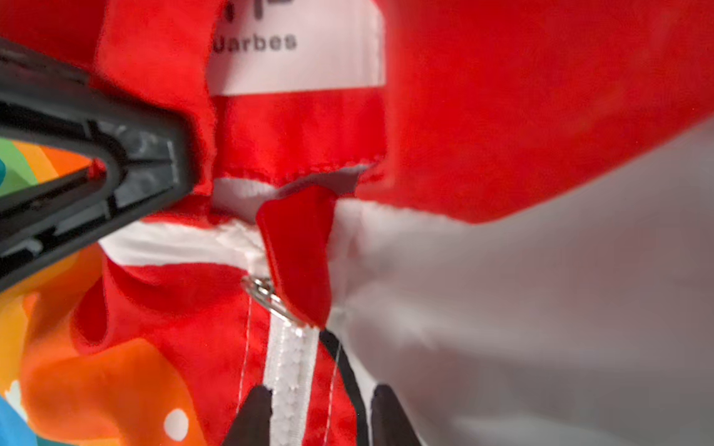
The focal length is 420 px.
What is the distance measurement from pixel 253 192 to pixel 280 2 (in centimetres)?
3.8

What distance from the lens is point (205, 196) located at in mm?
91

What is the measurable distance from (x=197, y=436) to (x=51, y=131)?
91mm

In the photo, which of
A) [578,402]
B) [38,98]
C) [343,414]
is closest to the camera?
[38,98]

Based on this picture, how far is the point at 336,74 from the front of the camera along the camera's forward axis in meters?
0.081

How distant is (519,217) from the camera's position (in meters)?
0.086

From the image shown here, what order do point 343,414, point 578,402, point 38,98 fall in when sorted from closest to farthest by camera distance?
point 38,98 < point 578,402 < point 343,414

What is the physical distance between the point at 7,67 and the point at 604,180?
4.29 inches

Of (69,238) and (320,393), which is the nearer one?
(69,238)

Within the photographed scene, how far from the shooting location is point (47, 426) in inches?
4.79

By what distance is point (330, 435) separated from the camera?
109 millimetres

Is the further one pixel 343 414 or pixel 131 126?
pixel 343 414

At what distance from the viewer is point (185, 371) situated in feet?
0.408

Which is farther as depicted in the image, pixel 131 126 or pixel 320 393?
pixel 320 393

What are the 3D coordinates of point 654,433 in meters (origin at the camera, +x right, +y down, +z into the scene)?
(0.051, 0.033, 0.082)

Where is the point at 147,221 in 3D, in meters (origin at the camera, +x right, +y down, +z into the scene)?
(-0.047, -0.001, 0.091)

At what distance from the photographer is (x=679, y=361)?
7.9cm

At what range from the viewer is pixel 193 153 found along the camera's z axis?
0.268ft

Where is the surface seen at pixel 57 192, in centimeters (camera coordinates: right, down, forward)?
(-6.1, -0.6, 8.0)

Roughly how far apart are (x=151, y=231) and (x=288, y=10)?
55mm

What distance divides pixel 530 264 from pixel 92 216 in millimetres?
87

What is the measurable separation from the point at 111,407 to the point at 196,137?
0.083 m

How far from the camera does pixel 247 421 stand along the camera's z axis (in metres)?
0.079
